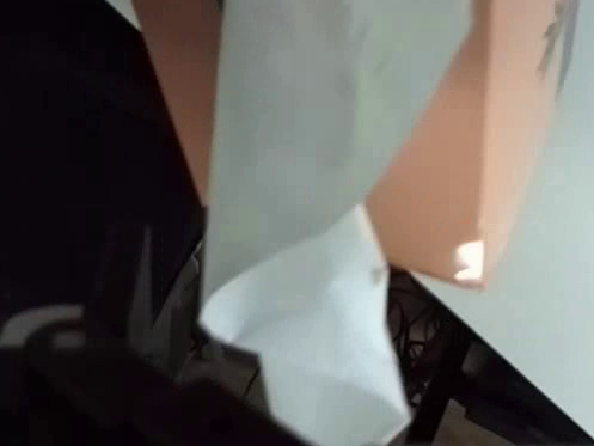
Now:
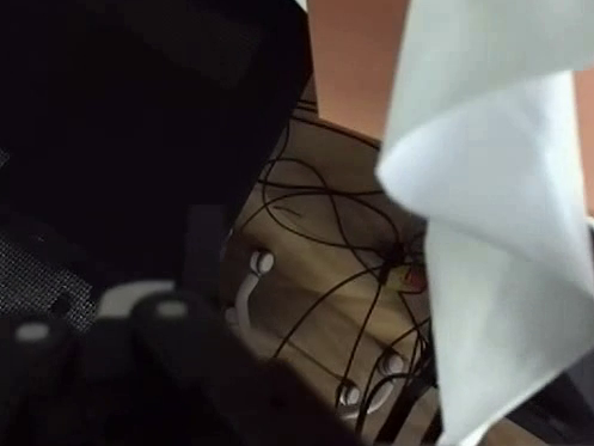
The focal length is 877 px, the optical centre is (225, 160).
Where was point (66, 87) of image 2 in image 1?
[13, 149]
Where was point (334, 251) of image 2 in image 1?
hidden
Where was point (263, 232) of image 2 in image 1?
hidden
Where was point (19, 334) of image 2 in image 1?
on the gripper
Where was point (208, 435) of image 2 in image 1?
on the gripper
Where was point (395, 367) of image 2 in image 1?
hidden
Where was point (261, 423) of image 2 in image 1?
on the gripper
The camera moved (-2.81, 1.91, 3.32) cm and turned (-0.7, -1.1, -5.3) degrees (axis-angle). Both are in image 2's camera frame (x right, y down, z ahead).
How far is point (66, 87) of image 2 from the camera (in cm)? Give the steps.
In image 1: (13, 149)
Lens distortion: small
With the camera's turn undone = (13, 149) rotated by (0.7, 1.1, 5.3) degrees = (33, 120)
Parallax in x = 33 - 66 = -33 px
Pixels from centre = 33 - 225 = -192 px
Depth = (focal length * move right - pixels from centre * move ahead) / parallax = (877 * (-2.81) - (-192) * 3.32) / (-33) = (-2464.37 - (-637.44)) / (-33) = -1826.93 / (-33) = 55.4 cm
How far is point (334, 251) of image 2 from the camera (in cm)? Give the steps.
In image 1: hidden, so can't triangulate
Depth ~ 208.4 cm
